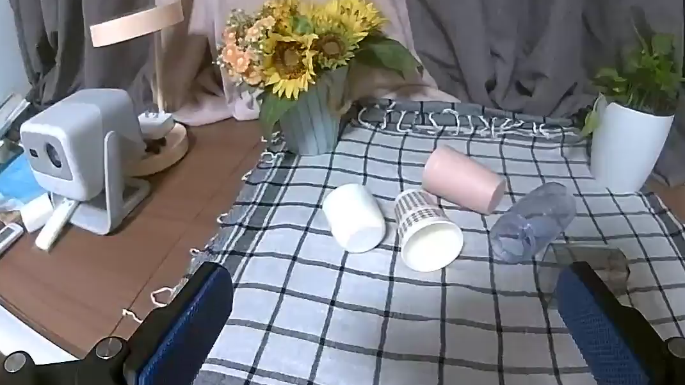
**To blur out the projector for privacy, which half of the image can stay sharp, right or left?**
right

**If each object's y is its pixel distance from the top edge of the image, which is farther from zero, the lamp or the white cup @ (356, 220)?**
the white cup

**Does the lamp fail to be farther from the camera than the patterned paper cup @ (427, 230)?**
no

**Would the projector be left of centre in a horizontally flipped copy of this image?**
no

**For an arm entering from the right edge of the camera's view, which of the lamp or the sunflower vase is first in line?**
the sunflower vase

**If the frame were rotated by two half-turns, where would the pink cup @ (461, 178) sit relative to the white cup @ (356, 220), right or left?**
right

